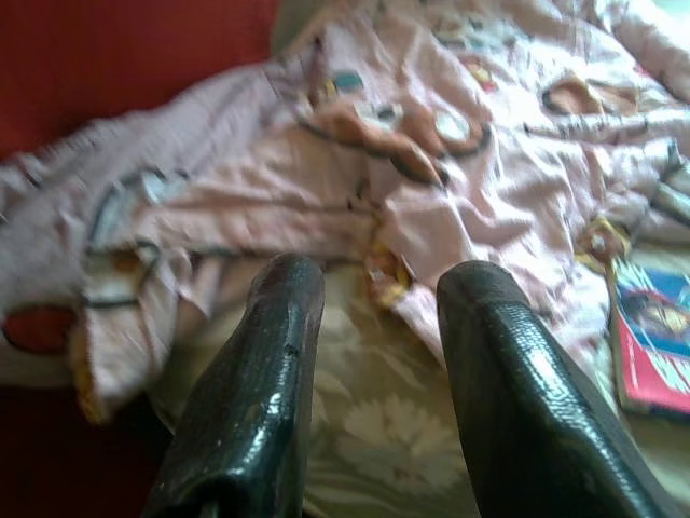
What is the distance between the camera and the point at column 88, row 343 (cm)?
36.5
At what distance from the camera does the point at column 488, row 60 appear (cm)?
78.6
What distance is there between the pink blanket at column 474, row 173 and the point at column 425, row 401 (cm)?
26.1
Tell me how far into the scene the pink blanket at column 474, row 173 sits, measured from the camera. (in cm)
48.8
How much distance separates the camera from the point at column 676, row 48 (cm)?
69.0
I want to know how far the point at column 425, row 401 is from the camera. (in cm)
36.7
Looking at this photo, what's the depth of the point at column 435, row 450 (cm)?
35.6
